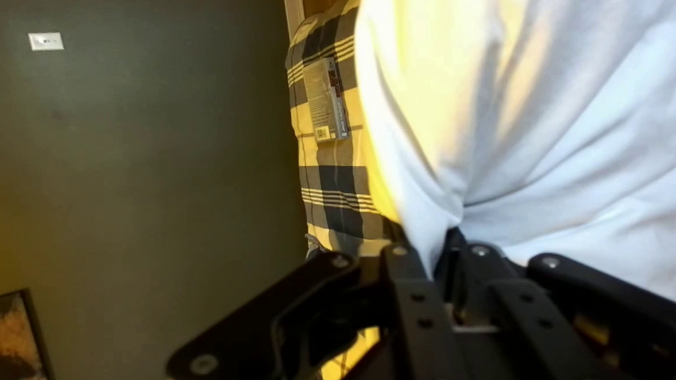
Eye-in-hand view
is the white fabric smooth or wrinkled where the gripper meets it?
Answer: it's bunched up and wrinkled there.
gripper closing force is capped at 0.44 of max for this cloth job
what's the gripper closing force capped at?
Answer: 0.44 of max
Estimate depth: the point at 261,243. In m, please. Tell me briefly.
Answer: The point at 261,243 appears at a camera distance of 2.38 metres.
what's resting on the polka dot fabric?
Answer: the fabric is actually plaid, not polka dot, and a small flat box-like item is resting on it.
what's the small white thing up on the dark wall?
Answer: it looks like a light switch with a white cover plate.
